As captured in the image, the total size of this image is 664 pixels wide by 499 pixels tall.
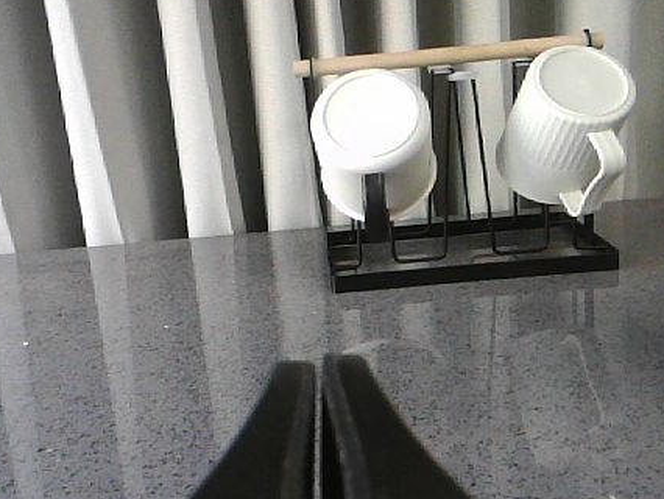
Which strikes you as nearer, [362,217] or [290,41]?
[362,217]

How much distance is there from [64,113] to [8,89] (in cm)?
6.1

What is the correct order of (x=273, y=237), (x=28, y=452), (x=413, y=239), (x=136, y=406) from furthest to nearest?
(x=273, y=237), (x=413, y=239), (x=136, y=406), (x=28, y=452)

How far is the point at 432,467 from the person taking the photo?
8.1 centimetres

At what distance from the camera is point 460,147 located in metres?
0.68

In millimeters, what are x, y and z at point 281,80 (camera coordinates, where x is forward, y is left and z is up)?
(731, 49, 163)

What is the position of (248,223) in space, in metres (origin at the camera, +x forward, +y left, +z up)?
(0.800, 0.088, 0.027)

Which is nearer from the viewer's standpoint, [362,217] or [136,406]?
[136,406]

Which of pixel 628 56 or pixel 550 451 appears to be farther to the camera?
pixel 628 56

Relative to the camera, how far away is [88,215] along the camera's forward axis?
785 mm

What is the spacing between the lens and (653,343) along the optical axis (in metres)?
0.47

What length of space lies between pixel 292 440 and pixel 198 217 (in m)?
0.71

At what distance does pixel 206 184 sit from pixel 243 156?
0.05 metres

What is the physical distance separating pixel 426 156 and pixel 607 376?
202 mm

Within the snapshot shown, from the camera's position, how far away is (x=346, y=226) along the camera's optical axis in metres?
0.71

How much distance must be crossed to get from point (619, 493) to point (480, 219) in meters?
0.40

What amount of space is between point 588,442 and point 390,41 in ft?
1.52

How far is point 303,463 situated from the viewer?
85 millimetres

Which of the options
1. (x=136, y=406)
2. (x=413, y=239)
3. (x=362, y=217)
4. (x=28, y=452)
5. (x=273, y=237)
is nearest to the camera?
(x=28, y=452)

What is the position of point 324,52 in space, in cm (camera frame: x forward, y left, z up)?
(71.8, 0.7, 18.7)

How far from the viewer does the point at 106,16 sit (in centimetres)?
72.6

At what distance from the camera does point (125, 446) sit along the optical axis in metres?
0.41

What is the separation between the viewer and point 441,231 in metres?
0.71
